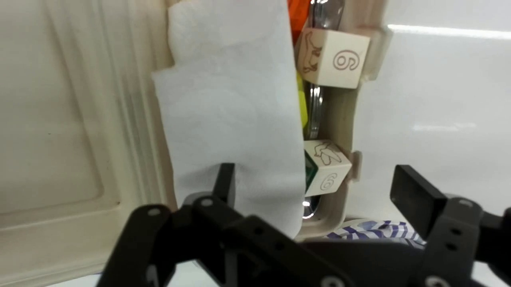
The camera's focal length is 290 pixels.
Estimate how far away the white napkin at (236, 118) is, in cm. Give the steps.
True size ≈ 7.1 cm
Edge pixels: (163, 127), (299, 112)
Apparent size = √((299 − 163)² + (127 − 112)²) = 137 px
Distance = focal length × true size ÷ apparent size = 290 × 7.1 ÷ 137 = 15.0 cm
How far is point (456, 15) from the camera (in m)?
0.200
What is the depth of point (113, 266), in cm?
8.2
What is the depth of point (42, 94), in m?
0.189
